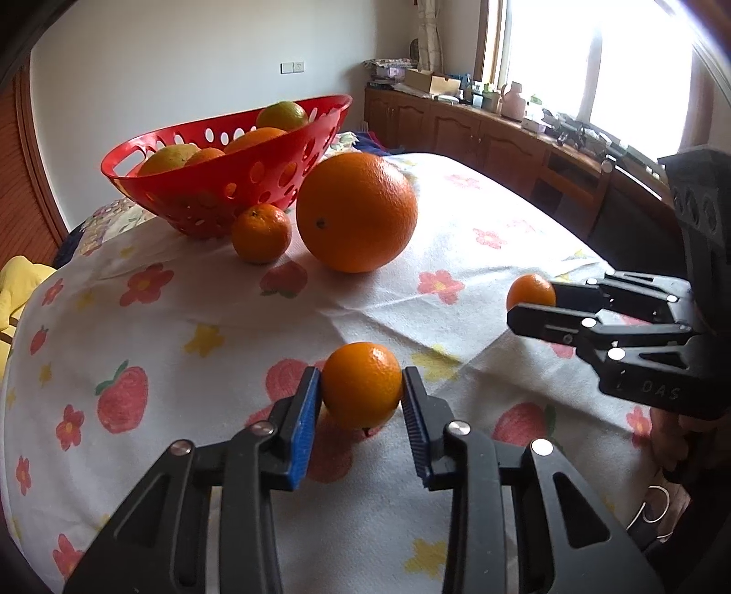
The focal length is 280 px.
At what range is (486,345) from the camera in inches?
6.23

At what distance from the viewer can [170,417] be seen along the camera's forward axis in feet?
0.380

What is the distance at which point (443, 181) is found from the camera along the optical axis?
12.76 inches

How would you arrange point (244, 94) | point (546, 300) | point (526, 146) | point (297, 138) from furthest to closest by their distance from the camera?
1. point (244, 94)
2. point (526, 146)
3. point (297, 138)
4. point (546, 300)

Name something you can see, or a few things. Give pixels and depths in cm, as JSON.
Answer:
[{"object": "small orange", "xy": [362, 384], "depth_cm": 10.3}, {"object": "flowered tablecloth", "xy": [192, 320], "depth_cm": 16.2}, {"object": "red perforated basket", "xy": [206, 201], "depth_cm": 16.4}]

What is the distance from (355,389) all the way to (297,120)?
0.260 m

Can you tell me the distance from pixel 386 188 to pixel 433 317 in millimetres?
83

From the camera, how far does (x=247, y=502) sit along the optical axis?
0.048m

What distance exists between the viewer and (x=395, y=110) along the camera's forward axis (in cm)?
160.0

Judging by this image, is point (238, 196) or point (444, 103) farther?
point (444, 103)

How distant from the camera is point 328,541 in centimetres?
8.6

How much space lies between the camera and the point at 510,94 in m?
1.052

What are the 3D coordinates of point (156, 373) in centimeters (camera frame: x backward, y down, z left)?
(-13.2, 4.2, 12.5)

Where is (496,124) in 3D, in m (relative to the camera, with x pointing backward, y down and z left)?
(-1.044, -0.863, -0.648)

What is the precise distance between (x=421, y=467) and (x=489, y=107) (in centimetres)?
189.0

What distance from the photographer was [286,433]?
76 millimetres

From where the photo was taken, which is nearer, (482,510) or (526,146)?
(482,510)

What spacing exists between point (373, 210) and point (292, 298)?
0.077 m
